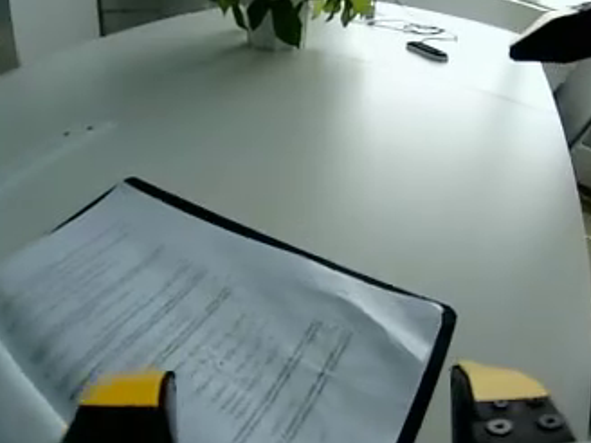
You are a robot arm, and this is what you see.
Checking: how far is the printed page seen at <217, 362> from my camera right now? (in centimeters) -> 20.0 cm
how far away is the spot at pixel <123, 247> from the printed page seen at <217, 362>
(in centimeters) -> 12.5 cm
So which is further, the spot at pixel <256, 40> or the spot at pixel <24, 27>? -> the spot at pixel <24, 27>
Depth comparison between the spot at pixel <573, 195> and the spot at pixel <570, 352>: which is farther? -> the spot at pixel <573, 195>
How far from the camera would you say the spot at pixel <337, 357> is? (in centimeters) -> 20.4 cm
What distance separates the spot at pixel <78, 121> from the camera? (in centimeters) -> 46.1 cm
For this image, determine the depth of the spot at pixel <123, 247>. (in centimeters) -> 26.9 cm
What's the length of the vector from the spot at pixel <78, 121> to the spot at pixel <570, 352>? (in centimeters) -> 60.7 cm
